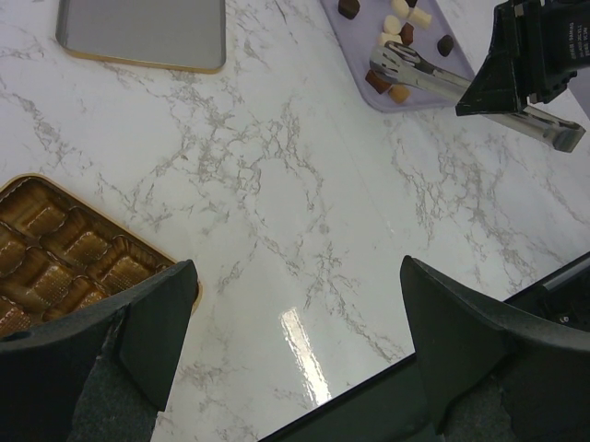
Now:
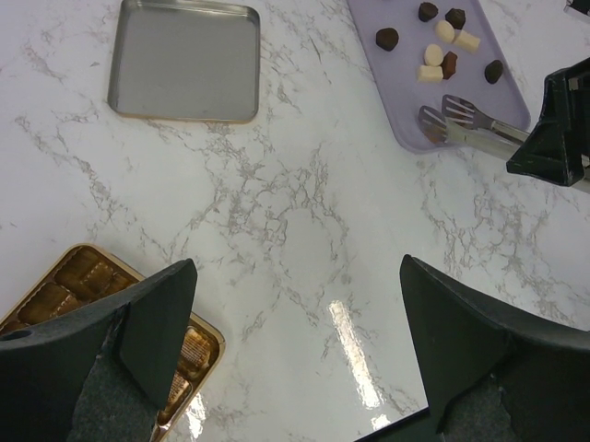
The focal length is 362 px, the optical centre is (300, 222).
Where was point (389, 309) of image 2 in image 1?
[368, 258]
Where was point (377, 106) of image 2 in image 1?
[343, 67]
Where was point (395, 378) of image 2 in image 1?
[379, 326]
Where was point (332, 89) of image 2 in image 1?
[299, 49]
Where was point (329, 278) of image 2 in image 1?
[307, 227]
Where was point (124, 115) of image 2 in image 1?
[76, 55]
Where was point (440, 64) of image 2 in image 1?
[398, 33]
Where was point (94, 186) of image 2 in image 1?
[39, 127]
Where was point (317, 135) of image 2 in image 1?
[287, 90]
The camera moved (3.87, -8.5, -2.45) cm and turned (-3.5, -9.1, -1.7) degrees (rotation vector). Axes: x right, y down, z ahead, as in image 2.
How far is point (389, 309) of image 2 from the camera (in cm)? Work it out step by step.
In image 1: (368, 258)
Lens distortion: small
Corrected for the turn = (368, 258) rotated by (3.5, 9.1, 1.7) degrees = (429, 240)
Shift in y = 240 - 309 = -69 px
Pixels from centre = 240 - 222 = 18 px
Depth = (focal length * move down - pixels from centre * move ahead) / shift = (362 * (-8.5) - 18 * (-2.45)) / (-69) = (-3077 - (-44.1)) / (-69) = -3032.9 / (-69) = 44.0 cm
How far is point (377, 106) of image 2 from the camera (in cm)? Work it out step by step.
In image 1: (343, 67)
Lens distortion: small
Corrected for the turn = (343, 67) rotated by (3.5, 9.1, 1.7) degrees = (410, 37)
Shift in y = 37 - 106 = -69 px
Pixels from centre = 37 - 222 = -185 px
Depth = (focal length * move down - pixels from centre * move ahead) / shift = (362 * (-8.5) - (-185) * (-2.45)) / (-69) = (-3077 - 453.25) / (-69) = -3530.25 / (-69) = 51.2 cm
